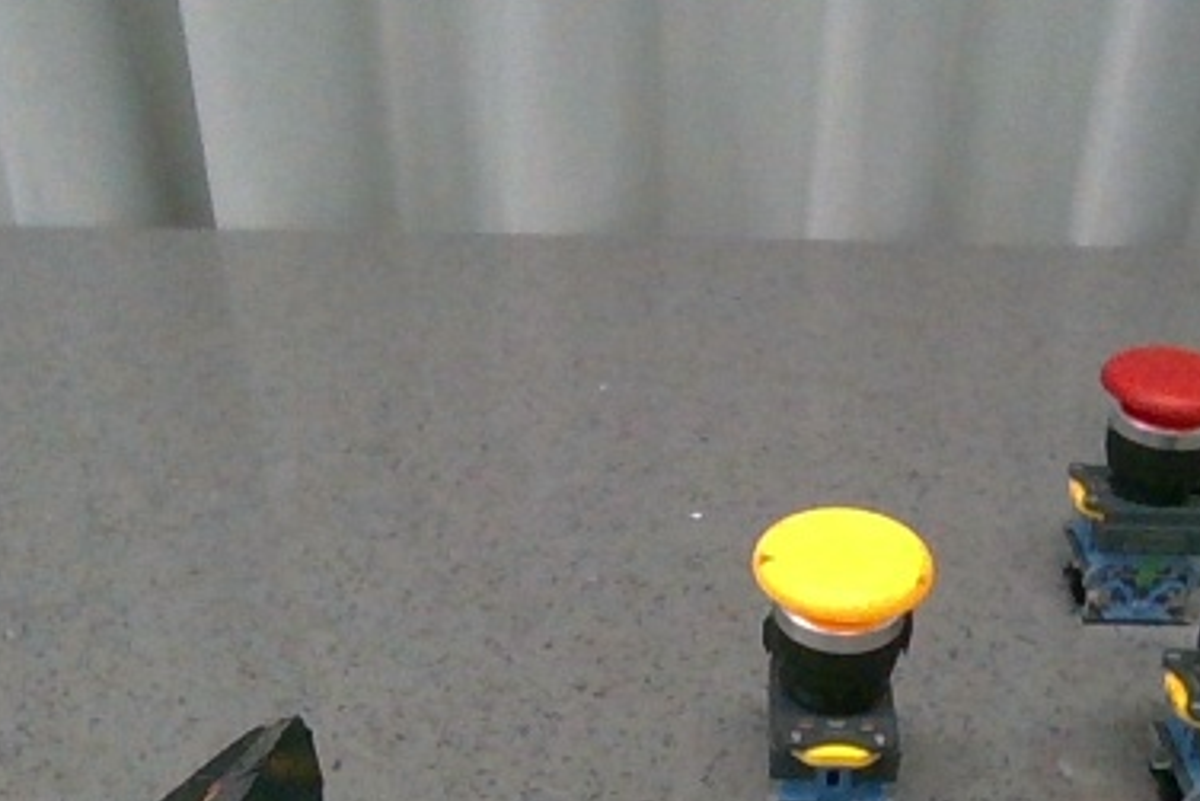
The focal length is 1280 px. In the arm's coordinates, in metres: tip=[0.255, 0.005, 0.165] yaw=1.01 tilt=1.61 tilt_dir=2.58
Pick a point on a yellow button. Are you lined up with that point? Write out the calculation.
Yellow button: pixel (837, 678)
Spot straight below the gripper: below the picture
Gap right in the picture ≈ 0.025 m
Gap up in the picture ≈ 0.139 m
Picture right, in the arm's axes = (cos(yaw), sin(yaw)) = (cos(1.01), sin(1.01)) = (0.532, 0.847)
Picture up, in the arm's axes = (-sin(yaw), cos(yaw)) = (-0.847, 0.532)
Move = gap right × picture right + gap up × picture up = 0.025 × (0.532, 0.847) + 0.139 × (-0.847, 0.532) = (-0.104, 0.095) m
Goal = tip + move = (0.255, 0.005) + (-0.104, 0.095) = (0.151, 0.100) m
Length of the move = √((-0.104)² + 0.095²) = 0.141 m
Lined up (within 0.02 m)? 0.141 ≥ 0.02, so no
